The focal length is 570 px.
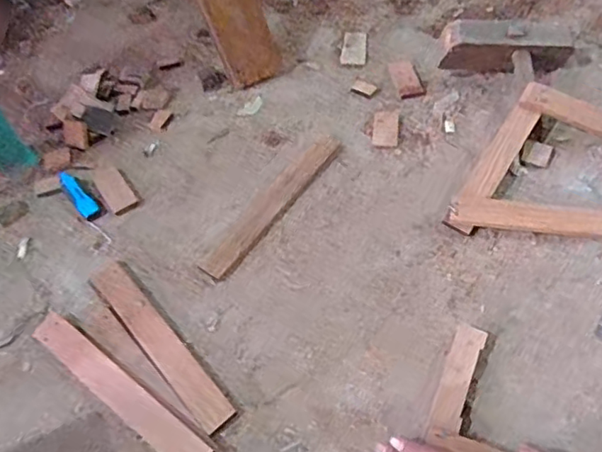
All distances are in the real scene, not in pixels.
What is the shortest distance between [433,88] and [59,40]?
0.641m

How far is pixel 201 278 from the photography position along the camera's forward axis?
2.216 feet

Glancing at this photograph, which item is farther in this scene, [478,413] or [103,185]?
[103,185]

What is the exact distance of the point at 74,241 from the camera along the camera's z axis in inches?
28.30

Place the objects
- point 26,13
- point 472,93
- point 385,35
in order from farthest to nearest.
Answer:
point 26,13 > point 385,35 > point 472,93

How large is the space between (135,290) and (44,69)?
497mm

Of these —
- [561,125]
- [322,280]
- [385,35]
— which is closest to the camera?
[322,280]

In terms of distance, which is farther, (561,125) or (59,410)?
(561,125)

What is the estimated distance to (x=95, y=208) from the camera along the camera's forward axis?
2.436 ft

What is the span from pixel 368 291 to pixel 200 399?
220mm

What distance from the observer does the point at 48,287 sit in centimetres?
68.6

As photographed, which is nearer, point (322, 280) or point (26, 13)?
point (322, 280)

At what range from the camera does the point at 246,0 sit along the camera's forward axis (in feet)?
2.758

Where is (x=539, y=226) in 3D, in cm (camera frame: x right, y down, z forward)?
(28.5, 0.0, 68.0)

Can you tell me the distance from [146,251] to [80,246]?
86 millimetres

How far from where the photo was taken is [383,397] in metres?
0.579

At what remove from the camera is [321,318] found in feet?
2.081

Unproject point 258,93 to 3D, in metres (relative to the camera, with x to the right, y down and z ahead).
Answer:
(-0.064, -0.202, 0.862)

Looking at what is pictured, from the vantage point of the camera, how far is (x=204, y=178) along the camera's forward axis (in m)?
0.768

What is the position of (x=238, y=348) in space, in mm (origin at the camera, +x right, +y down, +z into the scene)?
(-68, 133, 616)

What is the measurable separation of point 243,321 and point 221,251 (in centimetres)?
10.2

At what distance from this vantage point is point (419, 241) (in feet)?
2.257

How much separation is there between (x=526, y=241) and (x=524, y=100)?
207 millimetres
